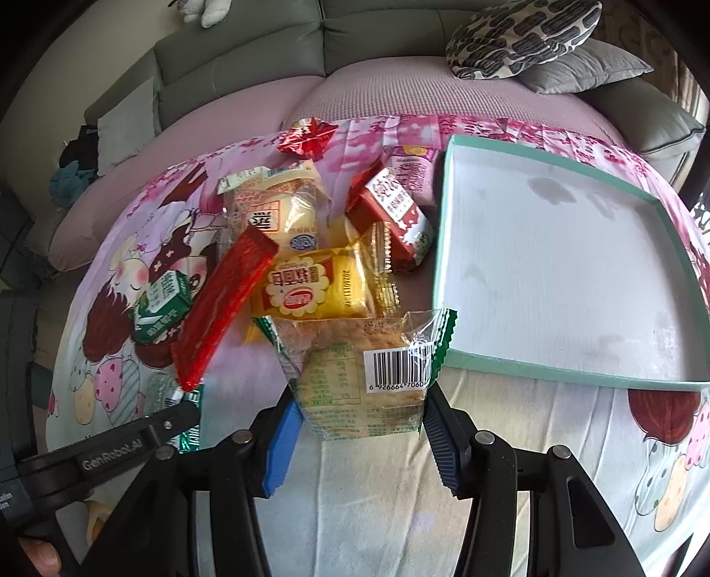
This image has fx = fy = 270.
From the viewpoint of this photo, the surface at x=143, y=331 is 20 cm away.
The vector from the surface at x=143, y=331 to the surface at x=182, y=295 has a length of 6 cm.
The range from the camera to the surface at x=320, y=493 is 13 cm.
